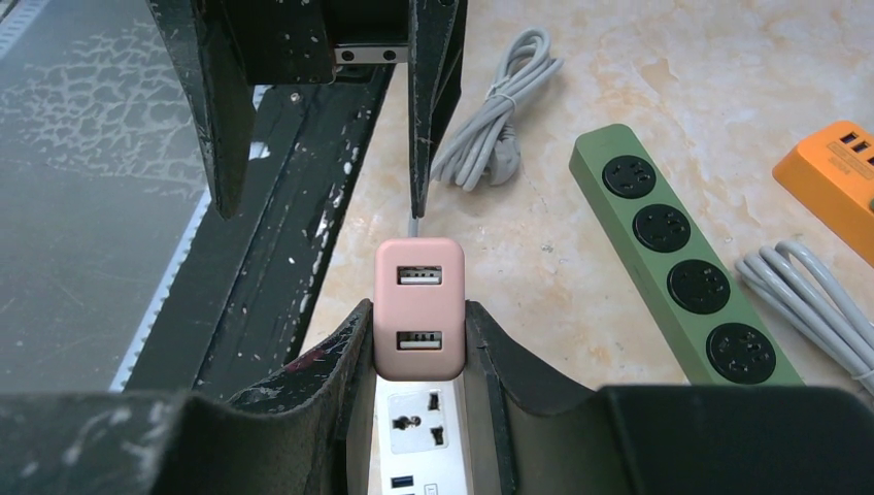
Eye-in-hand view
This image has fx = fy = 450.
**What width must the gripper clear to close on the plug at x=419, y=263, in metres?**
The real width of the plug at x=419, y=263 is roughly 0.024 metres.

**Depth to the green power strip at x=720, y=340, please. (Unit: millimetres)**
In camera coordinates, the green power strip at x=720, y=340 has a depth of 261 millimetres.

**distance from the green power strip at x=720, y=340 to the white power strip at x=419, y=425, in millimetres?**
Measured in 3D, the distance from the green power strip at x=720, y=340 to the white power strip at x=419, y=425 is 185 millimetres.

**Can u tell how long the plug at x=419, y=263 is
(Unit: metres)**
A ruler laid along the plug at x=419, y=263 would read about 0.038 metres.

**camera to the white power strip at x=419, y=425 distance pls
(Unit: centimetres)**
The range from the camera to the white power strip at x=419, y=425 is 26.4 centimetres.

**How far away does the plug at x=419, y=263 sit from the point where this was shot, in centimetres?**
The camera is separated from the plug at x=419, y=263 by 12.4 centimetres.

